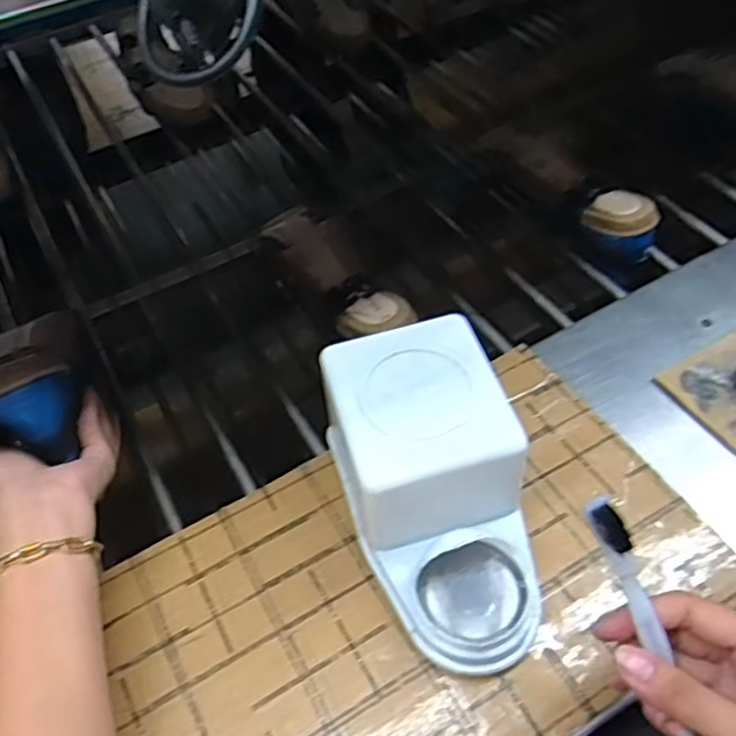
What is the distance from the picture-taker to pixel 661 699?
305 mm

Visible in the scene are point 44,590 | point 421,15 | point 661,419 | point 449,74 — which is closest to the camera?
point 44,590

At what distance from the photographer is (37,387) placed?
0.450 m

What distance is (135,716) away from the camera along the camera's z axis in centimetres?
38.7

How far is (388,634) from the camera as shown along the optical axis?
0.408 m

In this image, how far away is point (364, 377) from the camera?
0.404m

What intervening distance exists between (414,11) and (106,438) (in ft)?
3.515

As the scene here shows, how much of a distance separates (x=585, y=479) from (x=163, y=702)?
303 mm

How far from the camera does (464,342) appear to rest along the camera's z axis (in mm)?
418

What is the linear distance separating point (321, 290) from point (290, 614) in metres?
0.294

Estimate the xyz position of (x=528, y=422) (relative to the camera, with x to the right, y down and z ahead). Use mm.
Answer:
(117, 40, 501)

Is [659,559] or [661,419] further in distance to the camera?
[661,419]

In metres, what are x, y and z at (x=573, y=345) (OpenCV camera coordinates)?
(0.166, -0.018, 0.555)

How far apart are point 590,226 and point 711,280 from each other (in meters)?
0.119

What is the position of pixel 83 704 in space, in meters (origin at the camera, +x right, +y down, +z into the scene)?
(-0.143, 0.169, 0.335)

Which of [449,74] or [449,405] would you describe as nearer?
[449,405]

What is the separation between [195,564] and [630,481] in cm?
29.7

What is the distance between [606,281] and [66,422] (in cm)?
48.6

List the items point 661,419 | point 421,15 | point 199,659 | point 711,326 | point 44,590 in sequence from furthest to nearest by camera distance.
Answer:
point 421,15, point 711,326, point 661,419, point 199,659, point 44,590

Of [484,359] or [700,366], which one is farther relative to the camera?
[700,366]

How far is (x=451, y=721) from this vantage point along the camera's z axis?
14.83 inches

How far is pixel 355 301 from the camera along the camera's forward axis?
599mm

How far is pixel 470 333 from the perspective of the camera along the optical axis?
1.393 feet
